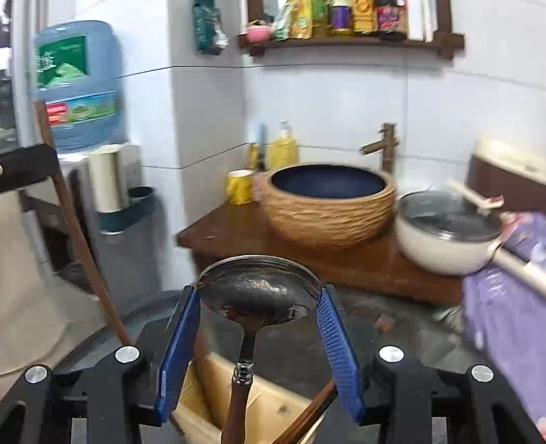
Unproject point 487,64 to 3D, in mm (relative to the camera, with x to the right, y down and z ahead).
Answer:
(696, -490, 763)

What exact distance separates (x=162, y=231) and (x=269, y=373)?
0.712 m

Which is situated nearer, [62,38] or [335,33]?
[62,38]

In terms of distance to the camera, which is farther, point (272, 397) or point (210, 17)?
point (210, 17)

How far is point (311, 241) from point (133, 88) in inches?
27.60

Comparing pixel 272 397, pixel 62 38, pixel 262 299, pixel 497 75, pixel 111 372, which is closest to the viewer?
pixel 111 372

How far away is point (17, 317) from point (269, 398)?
1108mm

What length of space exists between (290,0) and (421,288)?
946mm

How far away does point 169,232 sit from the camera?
40.39 inches

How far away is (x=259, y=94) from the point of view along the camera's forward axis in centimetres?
113.9

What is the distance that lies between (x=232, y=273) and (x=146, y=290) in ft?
3.525

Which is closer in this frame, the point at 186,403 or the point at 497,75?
the point at 186,403

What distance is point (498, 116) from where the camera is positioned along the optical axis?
814 mm

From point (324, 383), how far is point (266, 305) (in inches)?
15.42

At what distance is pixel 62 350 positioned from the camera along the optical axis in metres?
1.056

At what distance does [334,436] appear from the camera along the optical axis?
14.00 inches

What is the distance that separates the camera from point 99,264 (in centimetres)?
85.8

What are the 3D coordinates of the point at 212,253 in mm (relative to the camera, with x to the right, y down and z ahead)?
(-166, 87, 876)

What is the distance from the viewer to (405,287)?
66.8 centimetres

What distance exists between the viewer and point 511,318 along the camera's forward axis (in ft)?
1.755

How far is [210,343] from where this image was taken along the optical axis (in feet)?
1.743

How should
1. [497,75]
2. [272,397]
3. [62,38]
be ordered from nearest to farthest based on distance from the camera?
[272,397]
[62,38]
[497,75]

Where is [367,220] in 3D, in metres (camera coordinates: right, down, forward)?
(0.231, -0.002, 0.763)
